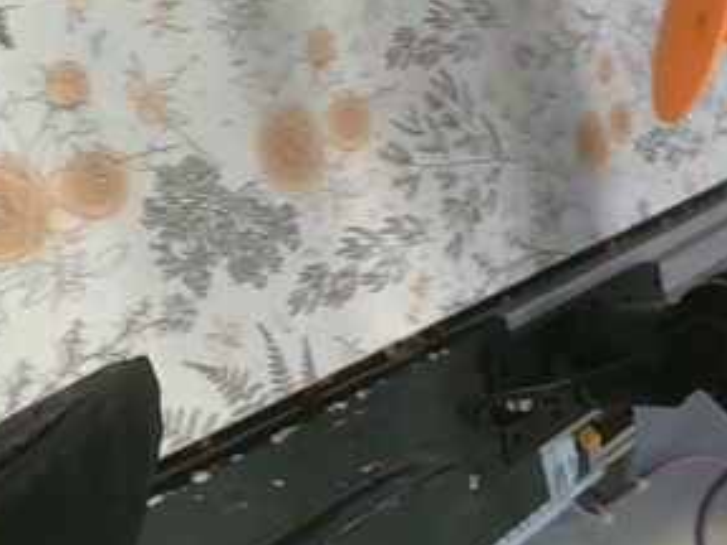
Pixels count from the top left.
dist the point at <437, 397> to the point at <437, 349>?
A: 1.4 centimetres
B: 2.6 centimetres
B: 2.6 centimetres
In this picture, how far from the camera is the point at <437, 349>?
A: 58.9 centimetres
B: 238.7 centimetres
C: 118.6 centimetres
A: 58.9 centimetres
I need the actual distance from the point at <622, 283> to the point at <64, 404>, not the on-screen one.
A: 42.1 centimetres
B: 28.6 centimetres
C: 62.2 centimetres
C: 62.2 centimetres
Measure the point at <29, 29> to the point at <64, 410>, straight line.
A: 19.0 centimetres
B: 33.4 centimetres
B: 33.4 centimetres
